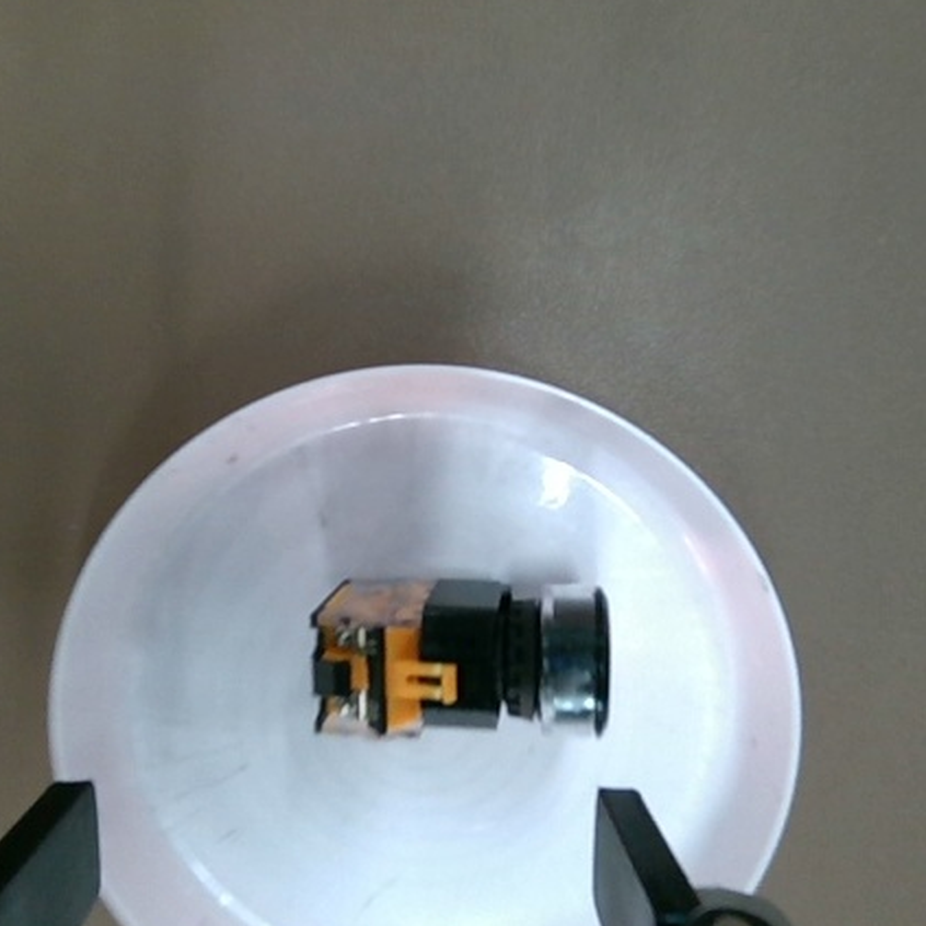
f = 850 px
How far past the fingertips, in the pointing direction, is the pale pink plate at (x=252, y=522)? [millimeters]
59 millimetres

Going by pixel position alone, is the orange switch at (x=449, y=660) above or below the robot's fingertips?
above

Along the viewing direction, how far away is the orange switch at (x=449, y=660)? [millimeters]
188 millimetres

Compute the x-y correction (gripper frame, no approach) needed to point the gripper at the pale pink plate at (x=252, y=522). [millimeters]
left by 29 millimetres / up by 48 millimetres

